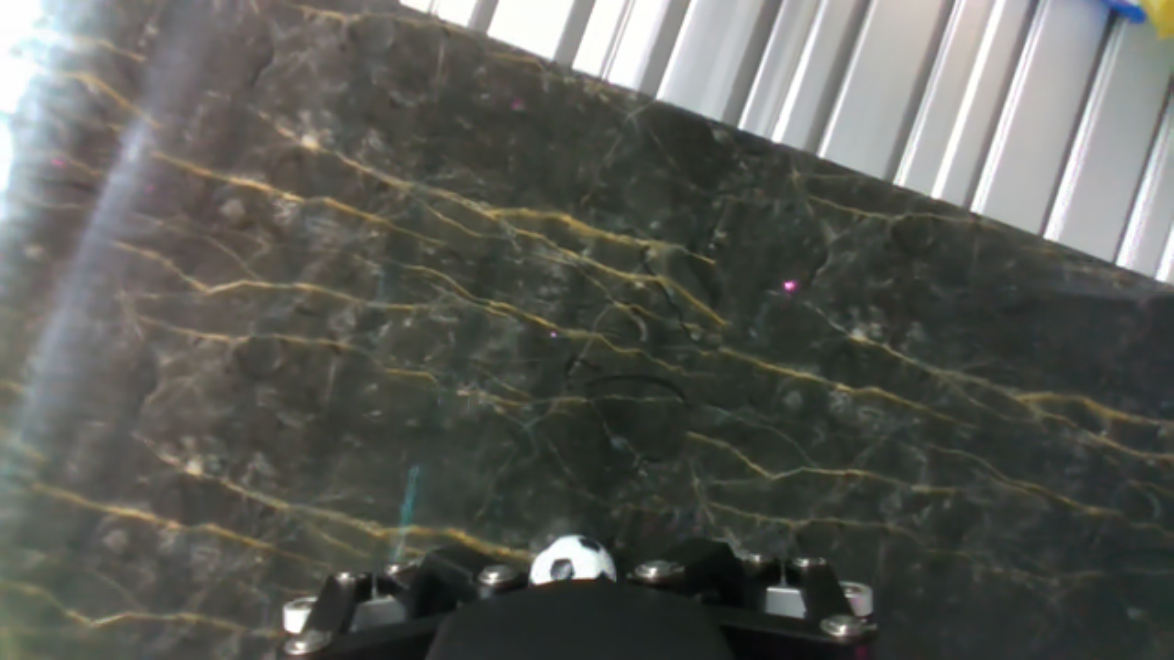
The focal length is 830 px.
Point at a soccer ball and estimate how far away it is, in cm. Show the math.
Pixel: (573, 560)
Edge pixels: (535, 561), (610, 557)
Size in the image = sqrt((610 - 535)^2 + (561 - 557)^2) = 75 px
True size: about 3.1 cm
Depth = focal length * true size / size in the image = 830 * 3.1 / 75 = 34.3 cm
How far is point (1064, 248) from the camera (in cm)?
39.2
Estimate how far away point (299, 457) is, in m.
0.355
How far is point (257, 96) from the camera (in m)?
0.355
